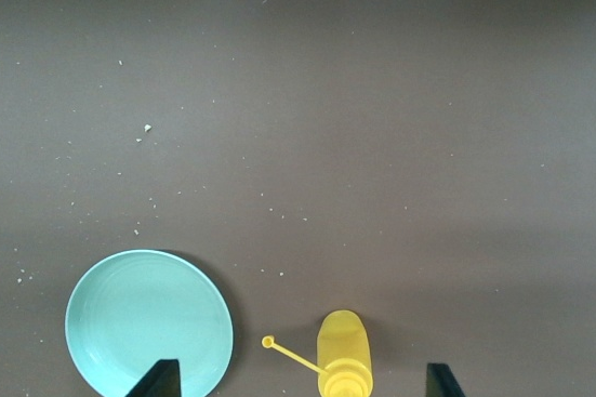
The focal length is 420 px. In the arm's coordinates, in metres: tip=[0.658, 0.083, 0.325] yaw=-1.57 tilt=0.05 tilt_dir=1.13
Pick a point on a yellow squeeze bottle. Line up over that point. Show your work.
Yellow squeeze bottle: pixel (344, 362)
Going straight down, the gripper lands at: (335, 242)
Gap right in the image ≈ 0.011 m
Gap up in the image ≈ -0.081 m
Image right, in the arm's axes = (cos(yaw), sin(yaw)) = (cos(-1.57), sin(-1.57)) = (0.001, -1.000)
Image up, in the arm's axes = (-sin(yaw), cos(yaw)) = (1.000, 0.001)
Move = gap right × image right + gap up × image up = 0.011 × (0.001, -1.000) + (-0.081) × (1.000, 0.001) = (-0.081, -0.011) m
Target = tip + move = (0.658, 0.083) + (-0.081, -0.011) = (0.577, 0.072) m
Distance to move = √((-0.081)² + (-0.011)²) = 0.082 m
Lined up to begin with (within 0.02 m)? 0.082 ≥ 0.02, so no
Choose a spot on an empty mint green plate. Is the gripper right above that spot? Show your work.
Empty mint green plate: pixel (148, 327)
Going straight down, the gripper lands at: (335, 242)
Gap right in the image ≈ -0.229 m
Gap up in the image ≈ -0.102 m
Image right, in the arm's axes = (cos(yaw), sin(yaw)) = (cos(-1.57), sin(-1.57)) = (0.001, -1.000)
Image up, in the arm's axes = (-sin(yaw), cos(yaw)) = (1.000, 0.001)
Move = gap right × image right + gap up × image up = -0.229 × (0.001, -1.000) + (-0.102) × (1.000, 0.001) = (-0.102, 0.229) m
Target = tip + move = (0.658, 0.083) + (-0.102, 0.229) = (0.556, 0.312) m
Distance to move = √((-0.102)² + 0.229²) = 0.251 m
Lined up (within 0.02 m)? 0.251 ≥ 0.02, so no
